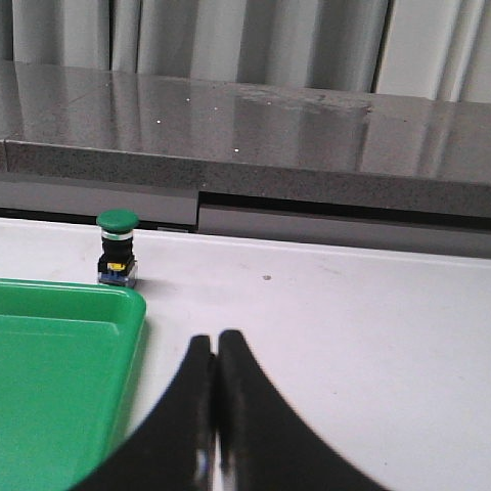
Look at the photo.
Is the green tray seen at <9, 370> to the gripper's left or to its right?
left
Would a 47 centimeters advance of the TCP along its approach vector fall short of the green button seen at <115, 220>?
no
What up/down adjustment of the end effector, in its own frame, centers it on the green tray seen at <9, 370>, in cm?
16.2 centimeters down
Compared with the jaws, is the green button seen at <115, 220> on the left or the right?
left
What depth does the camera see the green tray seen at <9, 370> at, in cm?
38.7 centimeters
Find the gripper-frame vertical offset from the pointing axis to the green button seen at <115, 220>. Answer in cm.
8.1 centimeters down
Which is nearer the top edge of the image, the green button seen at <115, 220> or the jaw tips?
the green button seen at <115, 220>
